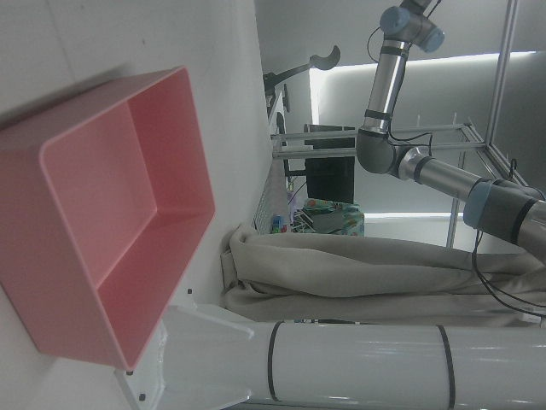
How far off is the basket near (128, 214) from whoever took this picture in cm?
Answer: 57.2 cm
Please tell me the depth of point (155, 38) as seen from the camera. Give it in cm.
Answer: 67.9 cm
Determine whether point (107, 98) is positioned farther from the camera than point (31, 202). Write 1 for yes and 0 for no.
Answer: 1
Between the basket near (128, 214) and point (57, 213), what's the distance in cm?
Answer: 28.0 cm
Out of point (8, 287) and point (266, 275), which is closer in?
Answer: Point (8, 287)
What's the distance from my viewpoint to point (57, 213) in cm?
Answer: 29.7 cm
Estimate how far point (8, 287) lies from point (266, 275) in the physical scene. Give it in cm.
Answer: 66.1 cm
